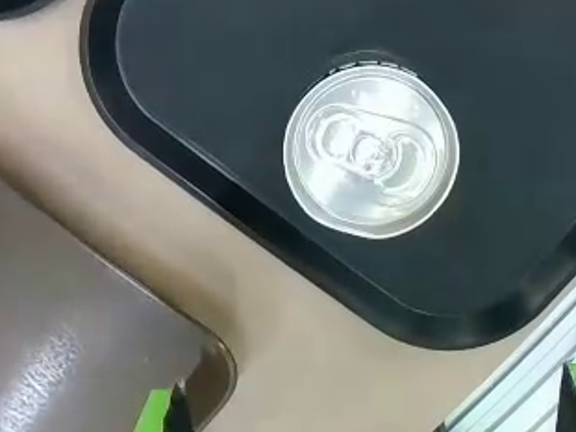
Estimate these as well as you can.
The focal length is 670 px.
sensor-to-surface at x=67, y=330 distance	14 in.
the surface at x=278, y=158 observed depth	13 in.
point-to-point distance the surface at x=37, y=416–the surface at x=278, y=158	9 in.
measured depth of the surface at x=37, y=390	15 in.
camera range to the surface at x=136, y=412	15 in.
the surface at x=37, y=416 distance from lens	15 in.
